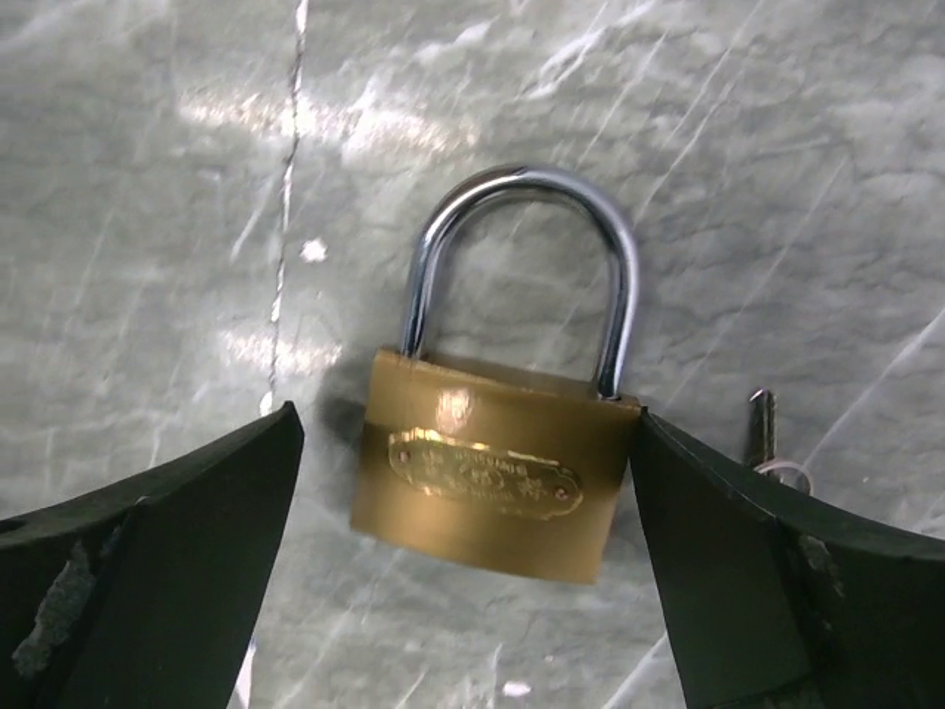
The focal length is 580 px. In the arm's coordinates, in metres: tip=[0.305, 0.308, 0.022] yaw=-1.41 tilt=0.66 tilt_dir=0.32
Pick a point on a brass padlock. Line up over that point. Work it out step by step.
Brass padlock: pixel (493, 464)
Where the gripper would land: (462, 423)
Error right in the picture ≈ 0.009 m
Error up in the picture ≈ -0.007 m
Picture right, in the arm's axes = (cos(yaw), sin(yaw)) = (cos(-1.41), sin(-1.41)) = (0.160, -0.987)
Picture up, in the arm's axes = (-sin(yaw), cos(yaw)) = (0.987, 0.160)
Move = error right · picture right + error up · picture up = 0.009 · (0.160, -0.987) + (-0.007) · (0.987, 0.160) = (-0.005, -0.010) m
Goal = tip + move = (0.305, 0.308) + (-0.005, -0.010) = (0.300, 0.298) m
Distance to move = √((-0.005)² + (-0.010)²) = 0.011 m
Lined up before the move (within 0.02 m)? 0.011 < 0.02, so yes
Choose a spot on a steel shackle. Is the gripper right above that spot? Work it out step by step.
Steel shackle: pixel (507, 183)
Where the gripper would land: (462, 423)
Error right in the picture ≈ 0.011 m
Error up in the picture ≈ 0.059 m
Picture right, in the arm's axes = (cos(yaw), sin(yaw)) = (cos(-1.41), sin(-1.41)) = (0.160, -0.987)
Picture up, in the arm's axes = (-sin(yaw), cos(yaw)) = (0.987, 0.160)
Move = error right · picture right + error up · picture up = 0.011 · (0.160, -0.987) + 0.059 · (0.987, 0.160) = (0.060, -0.001) m
Goal = tip + move = (0.305, 0.308) + (0.060, -0.001) = (0.365, 0.307) m
Distance to move = √(0.060² + (-0.001)²) = 0.060 m
Lined up (within 0.02 m)? 0.060 ≥ 0.02, so no
